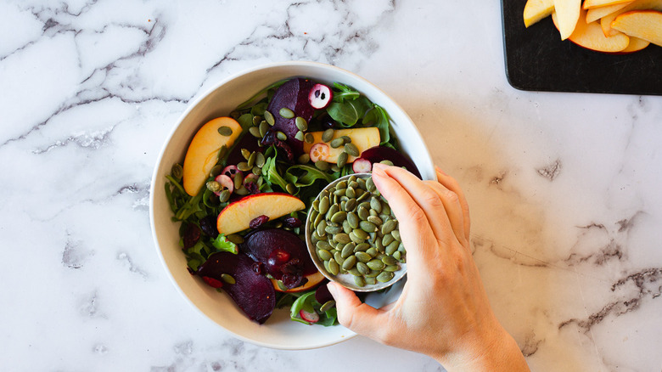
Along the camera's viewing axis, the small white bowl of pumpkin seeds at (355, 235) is 0.56 m out.
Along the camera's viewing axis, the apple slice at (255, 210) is 0.57 m out.
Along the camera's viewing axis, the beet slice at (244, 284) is 0.59 m out.
